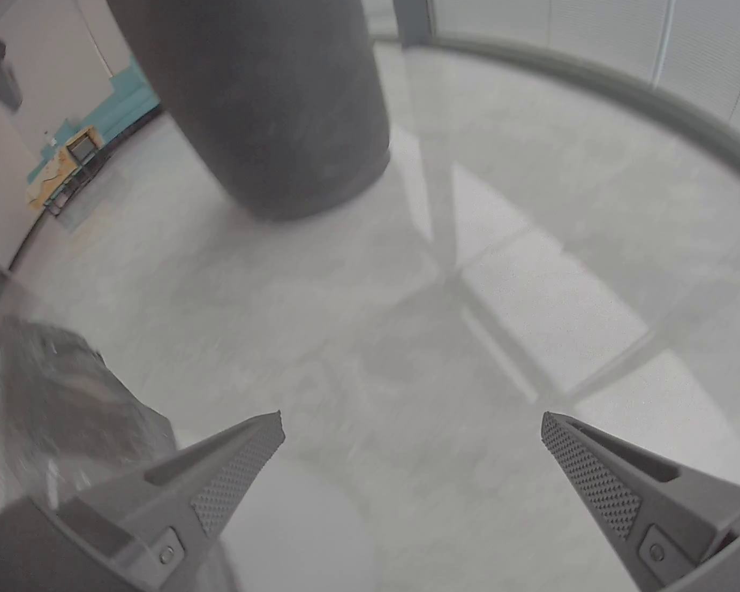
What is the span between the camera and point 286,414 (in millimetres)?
278

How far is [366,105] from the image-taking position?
13.06 inches

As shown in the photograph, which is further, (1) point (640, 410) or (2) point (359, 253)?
(2) point (359, 253)

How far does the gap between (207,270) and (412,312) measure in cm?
36.2

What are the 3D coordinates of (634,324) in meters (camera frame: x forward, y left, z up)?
(0.210, -0.270, -0.034)

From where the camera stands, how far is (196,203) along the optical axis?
23.96 inches

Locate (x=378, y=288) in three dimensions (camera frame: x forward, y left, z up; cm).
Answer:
(32.8, -1.0, 0.9)

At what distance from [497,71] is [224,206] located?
0.87 metres

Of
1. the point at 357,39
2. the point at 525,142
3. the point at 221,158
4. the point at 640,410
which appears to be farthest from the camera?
the point at 525,142

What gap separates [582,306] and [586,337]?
3.5cm

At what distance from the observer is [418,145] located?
1.565 ft

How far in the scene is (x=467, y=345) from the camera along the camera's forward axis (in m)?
0.26

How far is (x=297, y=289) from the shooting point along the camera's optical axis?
363 millimetres

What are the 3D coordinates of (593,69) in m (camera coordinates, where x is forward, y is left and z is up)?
(0.466, -0.598, 0.626)

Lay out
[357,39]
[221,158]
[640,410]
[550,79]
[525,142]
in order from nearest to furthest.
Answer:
[640,410] → [357,39] → [221,158] → [525,142] → [550,79]

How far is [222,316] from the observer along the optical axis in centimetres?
37.8

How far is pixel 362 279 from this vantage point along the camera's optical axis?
0.34 metres

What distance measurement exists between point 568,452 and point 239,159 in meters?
0.41

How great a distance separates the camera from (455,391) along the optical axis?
9.56 inches

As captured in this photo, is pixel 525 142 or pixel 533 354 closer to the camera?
pixel 533 354

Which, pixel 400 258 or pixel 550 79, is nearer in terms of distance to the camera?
pixel 400 258

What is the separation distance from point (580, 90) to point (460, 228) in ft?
2.12

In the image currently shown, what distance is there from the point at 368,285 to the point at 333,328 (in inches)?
2.62
